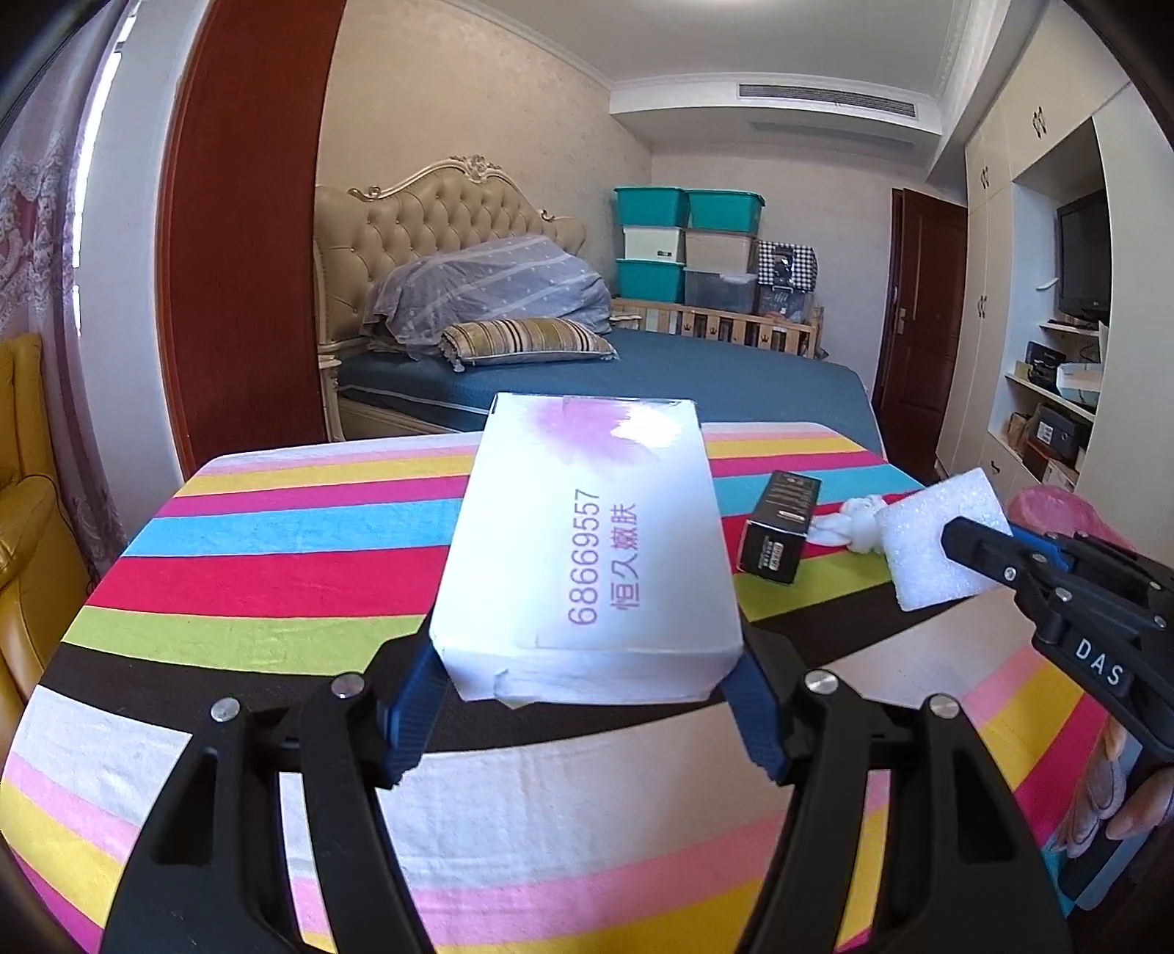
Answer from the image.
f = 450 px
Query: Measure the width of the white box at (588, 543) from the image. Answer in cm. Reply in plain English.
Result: A grasp on the white box at (588, 543) requires a jaw opening of about 6.4 cm.
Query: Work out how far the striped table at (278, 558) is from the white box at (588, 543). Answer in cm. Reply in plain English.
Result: The straight-line distance between the striped table at (278, 558) and the white box at (588, 543) is 27.0 cm.
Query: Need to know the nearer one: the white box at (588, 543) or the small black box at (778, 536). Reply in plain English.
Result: Of the white box at (588, 543) and the small black box at (778, 536), nearest the camera position is the white box.
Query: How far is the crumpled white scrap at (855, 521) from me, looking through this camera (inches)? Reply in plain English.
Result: The camera is separated from the crumpled white scrap at (855, 521) by 11.3 in.
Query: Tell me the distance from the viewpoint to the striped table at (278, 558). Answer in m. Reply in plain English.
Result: The striped table at (278, 558) sits 0.259 m from the camera.
